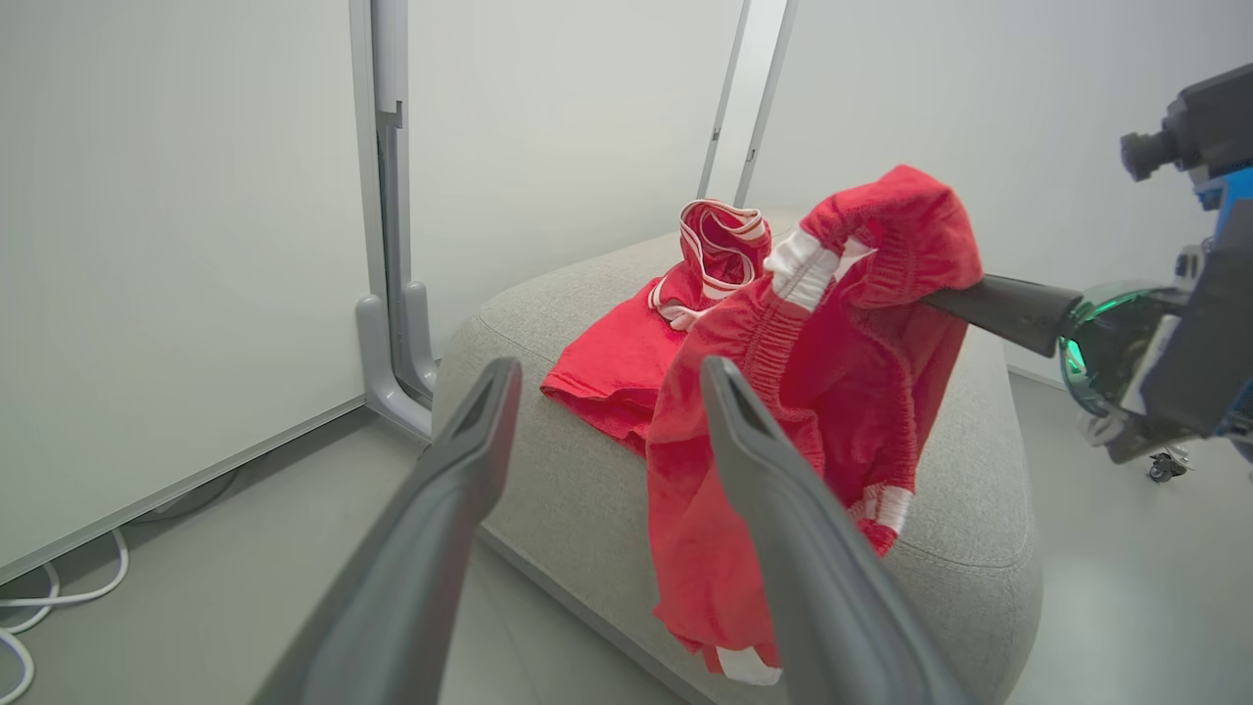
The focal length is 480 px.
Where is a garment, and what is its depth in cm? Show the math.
Position in the image: (602, 383)
Edges: (589, 423), (732, 206)
Size in pixels = sqrt((732 - 589)^2 + (423 - 206)^2) = 260 px
Actual size: about 22.6 cm
Distance = focal length * actual size / size in pixels = 480 * 22.6 / 260 = 41.7 cm
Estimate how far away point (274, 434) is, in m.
0.633
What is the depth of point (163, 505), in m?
0.591
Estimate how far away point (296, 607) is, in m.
0.522
